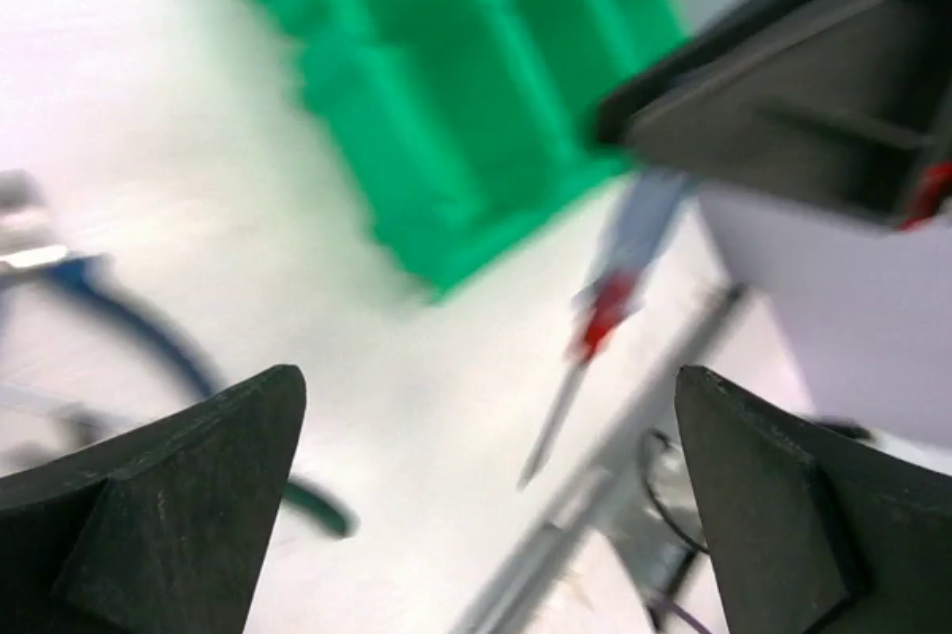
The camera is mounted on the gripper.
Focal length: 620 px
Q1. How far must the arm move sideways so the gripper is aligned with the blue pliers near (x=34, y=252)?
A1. Lining my fingers up with the blue pliers near (x=34, y=252) takes a sideways move of 0.197 meters to the left.

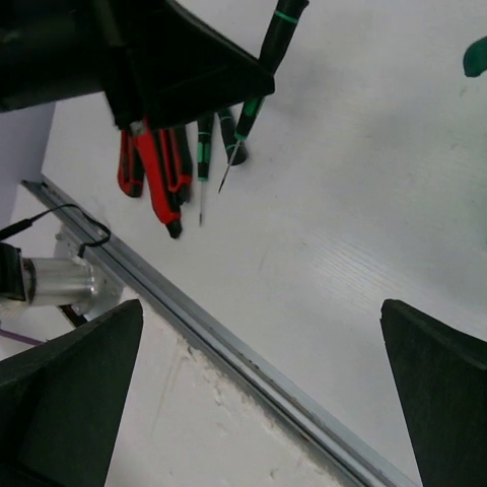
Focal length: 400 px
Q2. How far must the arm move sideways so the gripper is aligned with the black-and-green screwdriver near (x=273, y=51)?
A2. Lining my fingers up with the black-and-green screwdriver near (x=273, y=51) takes a sideways move of 0.008 meters to the right.

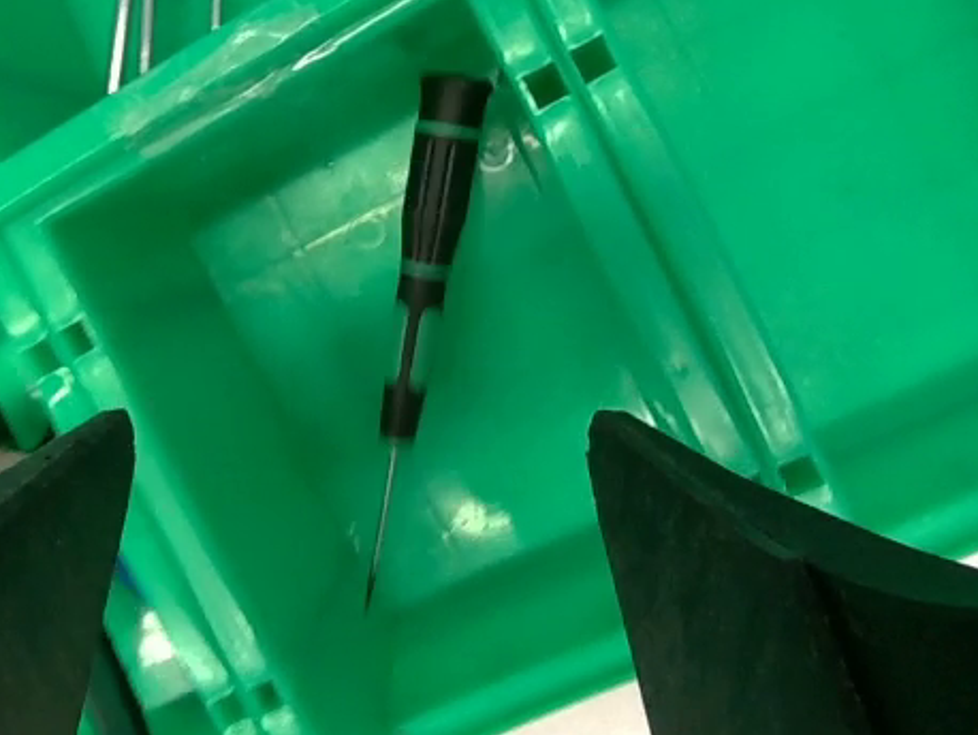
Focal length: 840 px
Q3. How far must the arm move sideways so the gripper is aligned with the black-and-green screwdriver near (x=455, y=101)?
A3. Lining my fingers up with the black-and-green screwdriver near (x=455, y=101) takes a sideways move of 0.024 meters to the right.

